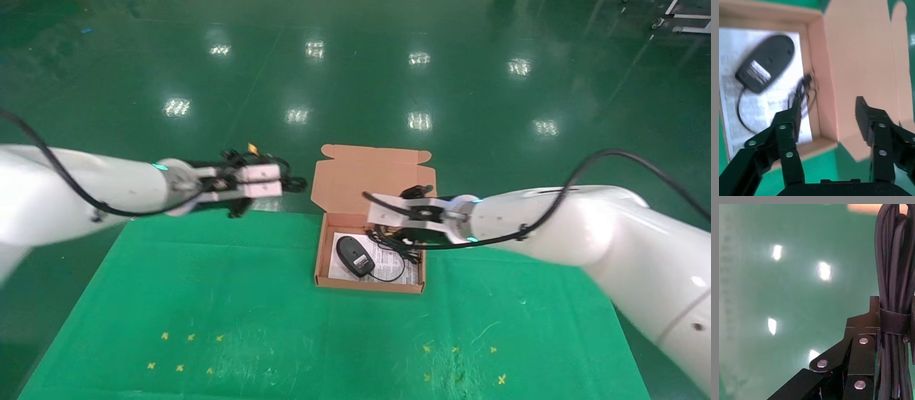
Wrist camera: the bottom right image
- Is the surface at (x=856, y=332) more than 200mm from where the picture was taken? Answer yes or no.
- No.
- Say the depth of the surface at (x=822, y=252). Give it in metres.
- 0.570m.
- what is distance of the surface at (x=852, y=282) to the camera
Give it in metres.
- 0.506m.
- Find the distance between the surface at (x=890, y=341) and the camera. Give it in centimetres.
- 14.8cm.
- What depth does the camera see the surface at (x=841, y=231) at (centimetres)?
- 51.0cm.
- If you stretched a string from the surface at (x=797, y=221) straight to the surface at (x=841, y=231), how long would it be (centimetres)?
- 15.7cm.
